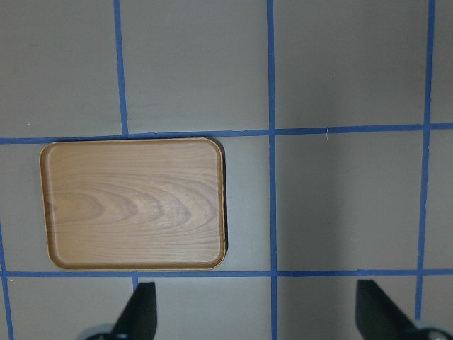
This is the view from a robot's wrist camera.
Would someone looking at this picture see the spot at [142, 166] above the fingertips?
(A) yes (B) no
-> A
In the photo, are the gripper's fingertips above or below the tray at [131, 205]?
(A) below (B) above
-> A
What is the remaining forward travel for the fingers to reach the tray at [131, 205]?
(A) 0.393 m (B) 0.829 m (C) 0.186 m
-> A
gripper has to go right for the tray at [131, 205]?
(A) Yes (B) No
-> B
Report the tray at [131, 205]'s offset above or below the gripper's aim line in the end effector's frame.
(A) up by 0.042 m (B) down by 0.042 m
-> B
